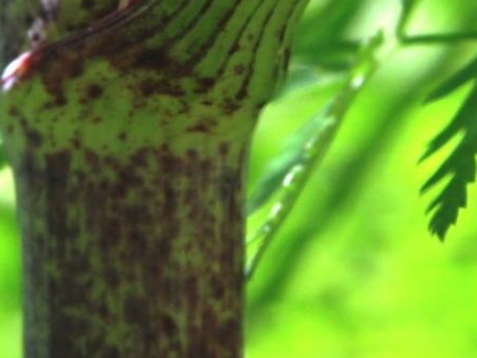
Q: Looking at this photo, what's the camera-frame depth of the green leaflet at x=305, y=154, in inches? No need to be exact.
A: 12 in.
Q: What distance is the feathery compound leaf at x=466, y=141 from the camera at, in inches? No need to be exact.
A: 11 in.
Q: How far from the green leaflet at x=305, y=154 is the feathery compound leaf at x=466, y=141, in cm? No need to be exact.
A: 3 cm.
